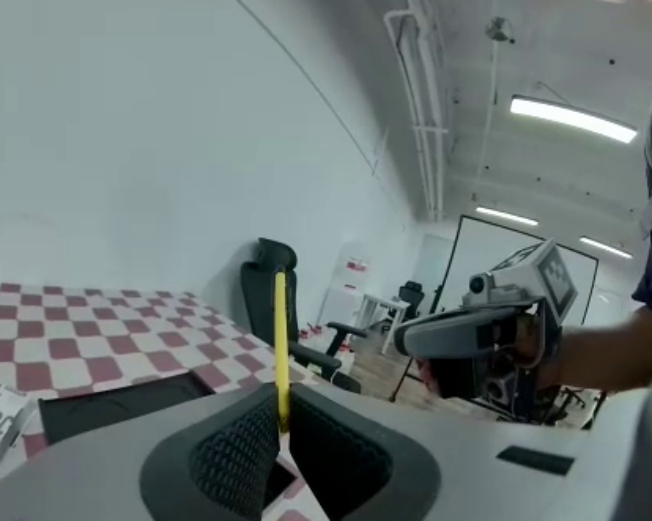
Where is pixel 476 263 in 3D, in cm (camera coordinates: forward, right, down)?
(169.7, 113.7, 2.1)

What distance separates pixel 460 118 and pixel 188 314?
14.423 ft

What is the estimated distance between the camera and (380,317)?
420.6 centimetres

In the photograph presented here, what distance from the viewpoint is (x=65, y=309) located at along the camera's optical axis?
1.320ft

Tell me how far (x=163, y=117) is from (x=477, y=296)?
3.400ft

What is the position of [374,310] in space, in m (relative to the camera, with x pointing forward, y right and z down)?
(3.657, 0.752, 0.775)

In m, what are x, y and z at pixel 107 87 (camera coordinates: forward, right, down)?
(0.460, -0.671, -0.578)

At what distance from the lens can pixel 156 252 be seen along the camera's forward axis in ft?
2.59

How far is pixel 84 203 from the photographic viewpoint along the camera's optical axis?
1.671 ft

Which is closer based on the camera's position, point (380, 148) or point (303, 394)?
point (303, 394)

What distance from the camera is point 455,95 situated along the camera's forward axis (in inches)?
111.58

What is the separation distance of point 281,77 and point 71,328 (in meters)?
1.45

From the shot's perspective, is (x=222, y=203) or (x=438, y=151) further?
(x=438, y=151)

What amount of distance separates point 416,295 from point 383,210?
1993 mm

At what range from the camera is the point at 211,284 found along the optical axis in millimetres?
1080

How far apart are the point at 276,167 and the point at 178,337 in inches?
41.14

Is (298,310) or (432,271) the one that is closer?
(298,310)

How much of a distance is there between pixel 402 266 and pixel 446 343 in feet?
16.83

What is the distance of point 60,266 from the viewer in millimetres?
472

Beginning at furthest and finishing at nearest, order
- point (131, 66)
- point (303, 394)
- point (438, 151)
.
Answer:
point (438, 151) > point (131, 66) > point (303, 394)

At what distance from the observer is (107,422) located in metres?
0.18

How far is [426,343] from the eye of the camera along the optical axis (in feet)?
0.58

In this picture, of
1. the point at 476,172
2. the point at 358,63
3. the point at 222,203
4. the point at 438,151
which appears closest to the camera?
the point at 222,203
